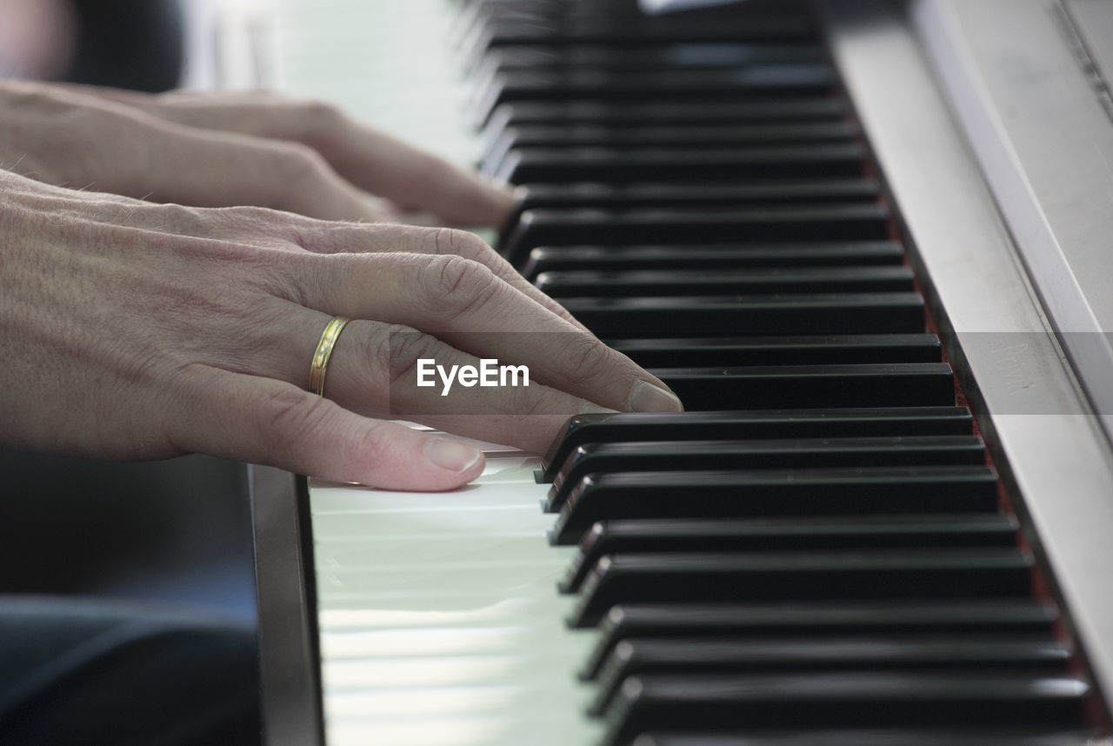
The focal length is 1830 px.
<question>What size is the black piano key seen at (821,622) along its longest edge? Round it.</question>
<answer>About 0.09 meters, I think.</answer>
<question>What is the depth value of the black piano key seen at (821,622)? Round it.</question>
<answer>Somewhere near 0.36 meters.</answer>
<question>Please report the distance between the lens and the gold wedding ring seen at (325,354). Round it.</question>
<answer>Estimated at 0.42 meters.</answer>
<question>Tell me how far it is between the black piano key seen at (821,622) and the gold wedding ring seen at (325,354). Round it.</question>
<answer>roughly 0.13 meters</answer>
